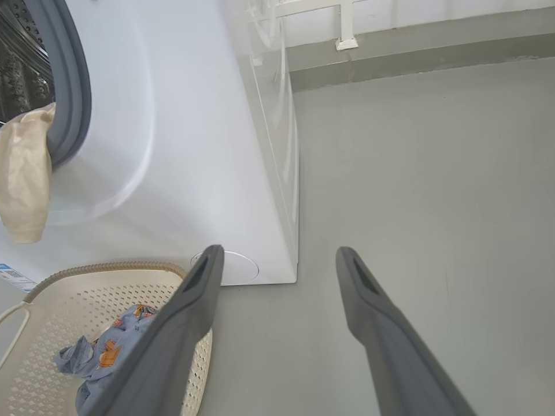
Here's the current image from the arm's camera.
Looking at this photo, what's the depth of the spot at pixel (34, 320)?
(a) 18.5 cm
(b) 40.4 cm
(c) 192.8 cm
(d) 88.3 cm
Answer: (b)
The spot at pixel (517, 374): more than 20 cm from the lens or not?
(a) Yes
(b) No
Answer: (a)
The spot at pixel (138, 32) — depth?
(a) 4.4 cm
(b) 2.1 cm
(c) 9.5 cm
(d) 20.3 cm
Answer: (d)
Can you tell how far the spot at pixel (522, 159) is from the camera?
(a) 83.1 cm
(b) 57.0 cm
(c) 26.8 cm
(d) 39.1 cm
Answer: (b)
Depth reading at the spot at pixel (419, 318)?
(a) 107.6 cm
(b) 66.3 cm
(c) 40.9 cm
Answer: (c)
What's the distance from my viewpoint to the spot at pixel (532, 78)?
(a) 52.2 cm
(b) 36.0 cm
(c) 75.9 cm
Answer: (c)
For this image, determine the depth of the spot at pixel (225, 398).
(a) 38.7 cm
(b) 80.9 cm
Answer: (a)
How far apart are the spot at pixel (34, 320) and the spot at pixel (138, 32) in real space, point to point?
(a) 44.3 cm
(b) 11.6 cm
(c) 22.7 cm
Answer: (a)
